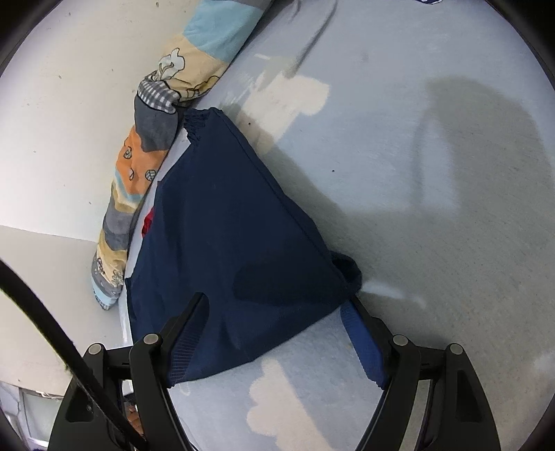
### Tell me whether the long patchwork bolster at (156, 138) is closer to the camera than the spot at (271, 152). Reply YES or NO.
NO

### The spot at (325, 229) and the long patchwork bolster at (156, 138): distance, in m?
That's roughly 0.481 meters.

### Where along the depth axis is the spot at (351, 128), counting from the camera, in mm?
About 108 millimeters.

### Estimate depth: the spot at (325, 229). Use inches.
About 4.5 inches.

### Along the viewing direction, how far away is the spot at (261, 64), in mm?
Its depth is about 210 millimeters.

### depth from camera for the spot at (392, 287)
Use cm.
I'd say 8.5 centimeters.

